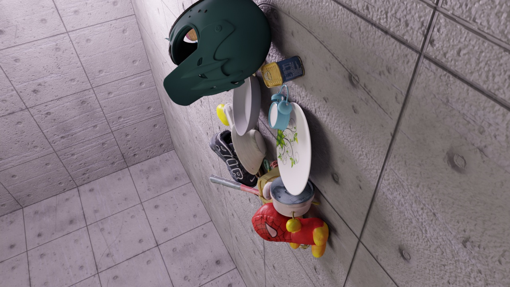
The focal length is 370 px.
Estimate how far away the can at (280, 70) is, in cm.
82.5
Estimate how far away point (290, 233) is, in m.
0.964
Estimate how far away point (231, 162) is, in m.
1.306
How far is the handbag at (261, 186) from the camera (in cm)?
112.8
